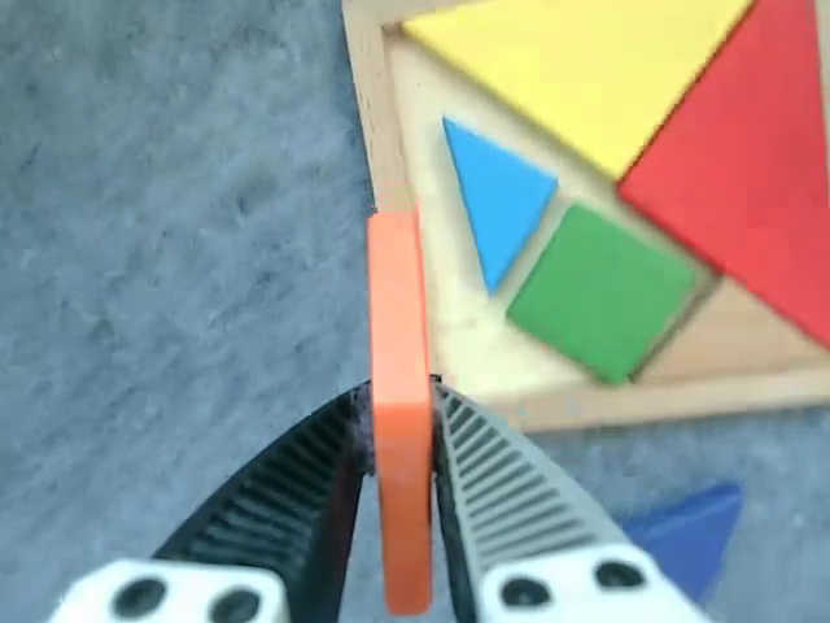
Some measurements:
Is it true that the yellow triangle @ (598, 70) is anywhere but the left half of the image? yes
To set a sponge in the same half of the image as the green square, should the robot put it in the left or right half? right
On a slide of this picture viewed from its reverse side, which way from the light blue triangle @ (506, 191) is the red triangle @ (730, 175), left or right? left
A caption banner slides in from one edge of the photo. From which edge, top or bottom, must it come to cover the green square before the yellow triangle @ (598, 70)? bottom
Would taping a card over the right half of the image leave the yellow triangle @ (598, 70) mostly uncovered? no
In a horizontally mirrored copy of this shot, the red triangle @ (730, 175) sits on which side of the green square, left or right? left
